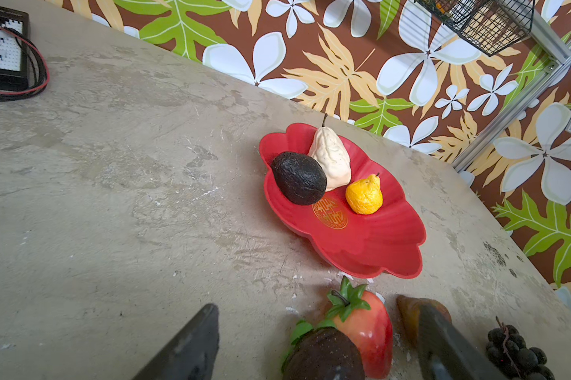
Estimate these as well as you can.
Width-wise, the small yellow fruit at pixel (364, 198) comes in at 5.1 cm.
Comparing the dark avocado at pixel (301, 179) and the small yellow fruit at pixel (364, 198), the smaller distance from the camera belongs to the dark avocado.
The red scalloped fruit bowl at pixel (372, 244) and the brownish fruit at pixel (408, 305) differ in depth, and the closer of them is the brownish fruit.
